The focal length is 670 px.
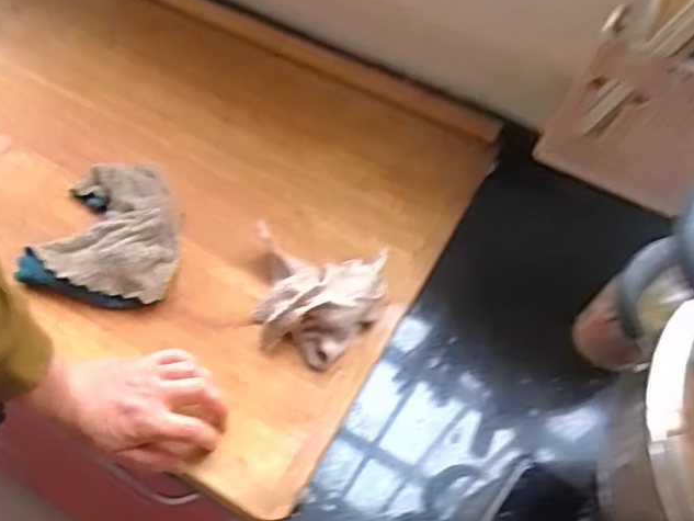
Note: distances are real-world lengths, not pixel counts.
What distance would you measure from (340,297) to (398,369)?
0.189 meters

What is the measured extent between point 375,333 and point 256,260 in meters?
0.135

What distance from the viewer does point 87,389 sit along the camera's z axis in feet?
1.702

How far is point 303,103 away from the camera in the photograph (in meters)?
0.802

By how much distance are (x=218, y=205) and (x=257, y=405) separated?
8.92 inches

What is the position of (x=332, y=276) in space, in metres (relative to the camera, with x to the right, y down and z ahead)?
(-0.015, 0.016, 0.630)

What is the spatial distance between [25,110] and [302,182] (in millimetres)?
320

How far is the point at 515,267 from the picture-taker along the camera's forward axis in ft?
2.526

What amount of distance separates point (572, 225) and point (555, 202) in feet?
0.101

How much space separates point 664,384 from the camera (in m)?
0.451

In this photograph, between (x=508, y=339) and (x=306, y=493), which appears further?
(x=508, y=339)

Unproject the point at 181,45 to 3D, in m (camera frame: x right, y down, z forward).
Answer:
(-0.206, -0.264, 0.830)

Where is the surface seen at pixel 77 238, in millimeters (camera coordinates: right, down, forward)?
(-249, -21, 596)

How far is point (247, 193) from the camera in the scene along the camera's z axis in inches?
27.82

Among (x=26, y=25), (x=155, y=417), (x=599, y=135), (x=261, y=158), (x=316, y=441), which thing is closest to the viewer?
(x=155, y=417)

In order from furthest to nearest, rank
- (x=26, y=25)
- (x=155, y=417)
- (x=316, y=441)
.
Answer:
(x=26, y=25)
(x=316, y=441)
(x=155, y=417)

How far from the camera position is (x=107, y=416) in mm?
499

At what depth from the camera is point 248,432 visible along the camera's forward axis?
0.556 metres

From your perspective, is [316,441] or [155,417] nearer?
[155,417]

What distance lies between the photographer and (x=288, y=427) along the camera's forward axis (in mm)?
564

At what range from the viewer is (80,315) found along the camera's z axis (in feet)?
1.917

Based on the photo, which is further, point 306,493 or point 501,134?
point 501,134

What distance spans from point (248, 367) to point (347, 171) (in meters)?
0.260
